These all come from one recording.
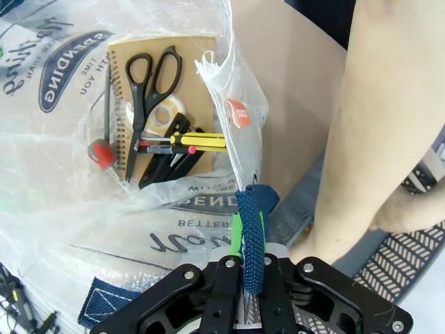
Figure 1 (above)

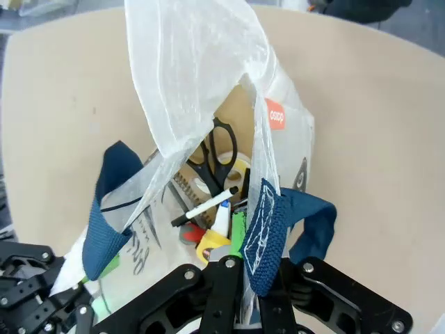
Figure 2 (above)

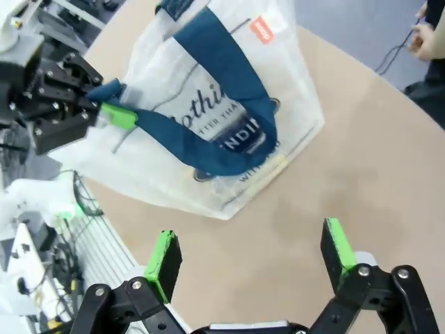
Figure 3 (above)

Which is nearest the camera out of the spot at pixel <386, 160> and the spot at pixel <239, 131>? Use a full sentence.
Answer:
Between the spot at pixel <386, 160> and the spot at pixel <239, 131>, the one that comes first in depth is the spot at pixel <239, 131>.
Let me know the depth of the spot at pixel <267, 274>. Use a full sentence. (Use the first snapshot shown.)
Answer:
The picture puts the spot at pixel <267, 274> at a depth of 9.6 centimeters.
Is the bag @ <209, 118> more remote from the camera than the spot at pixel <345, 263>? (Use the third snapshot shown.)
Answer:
Yes.
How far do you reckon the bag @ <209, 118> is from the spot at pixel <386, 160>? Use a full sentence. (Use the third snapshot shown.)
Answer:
Measured in 3D, the distance from the bag @ <209, 118> to the spot at pixel <386, 160> is 31.0 centimeters.
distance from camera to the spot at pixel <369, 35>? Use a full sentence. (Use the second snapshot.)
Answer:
Relative to the camera, the spot at pixel <369, 35> sits at a depth of 28.9 centimeters.
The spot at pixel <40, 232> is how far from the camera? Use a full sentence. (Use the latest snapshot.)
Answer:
The estimated depth of the spot at pixel <40, 232> from the camera is 78.0 centimeters.
